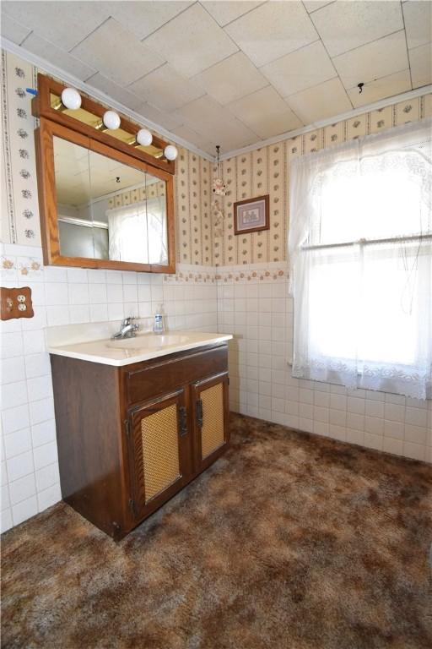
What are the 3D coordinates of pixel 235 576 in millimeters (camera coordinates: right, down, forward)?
(79, 1001, 1149)

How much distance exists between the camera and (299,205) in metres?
2.14

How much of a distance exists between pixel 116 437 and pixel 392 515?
141cm

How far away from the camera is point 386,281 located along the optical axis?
1.85m

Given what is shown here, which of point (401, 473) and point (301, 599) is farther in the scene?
point (401, 473)

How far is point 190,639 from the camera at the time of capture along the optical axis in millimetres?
941

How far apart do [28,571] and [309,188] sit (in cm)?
263

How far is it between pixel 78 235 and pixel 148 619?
5.48ft

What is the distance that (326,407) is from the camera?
224 centimetres

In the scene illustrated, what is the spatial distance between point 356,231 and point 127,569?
2208mm

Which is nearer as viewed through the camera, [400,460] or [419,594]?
[419,594]

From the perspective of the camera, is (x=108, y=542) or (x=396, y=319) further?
(x=396, y=319)

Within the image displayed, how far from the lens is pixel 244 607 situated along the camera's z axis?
104cm

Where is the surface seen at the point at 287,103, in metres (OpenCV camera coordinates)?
(0.47, -1.44, 1.89)

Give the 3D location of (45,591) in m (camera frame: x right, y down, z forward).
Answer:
(-0.65, 1.02, 1.10)

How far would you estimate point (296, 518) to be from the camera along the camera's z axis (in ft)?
4.76

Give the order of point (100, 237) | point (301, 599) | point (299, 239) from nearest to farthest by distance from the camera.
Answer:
point (301, 599) < point (100, 237) < point (299, 239)

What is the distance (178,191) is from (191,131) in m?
0.43

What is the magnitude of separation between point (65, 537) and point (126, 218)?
5.67 feet

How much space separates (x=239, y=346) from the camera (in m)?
2.67

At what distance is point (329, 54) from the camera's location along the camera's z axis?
1.51 meters

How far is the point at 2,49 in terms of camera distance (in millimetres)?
1335

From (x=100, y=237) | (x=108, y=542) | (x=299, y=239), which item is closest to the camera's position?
(x=108, y=542)
